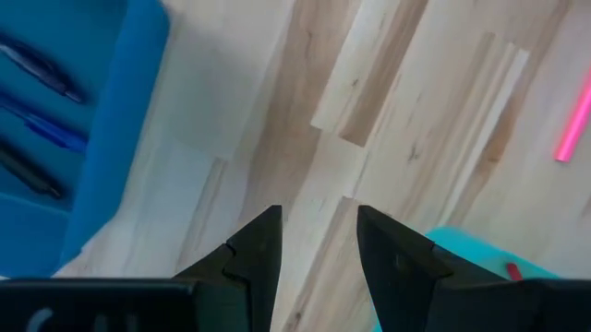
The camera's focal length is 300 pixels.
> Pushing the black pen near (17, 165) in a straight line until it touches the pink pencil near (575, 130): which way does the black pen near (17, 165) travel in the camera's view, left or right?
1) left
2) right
2)
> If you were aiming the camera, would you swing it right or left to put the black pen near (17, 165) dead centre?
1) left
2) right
1)
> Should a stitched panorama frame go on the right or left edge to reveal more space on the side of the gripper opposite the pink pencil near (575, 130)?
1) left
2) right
1)
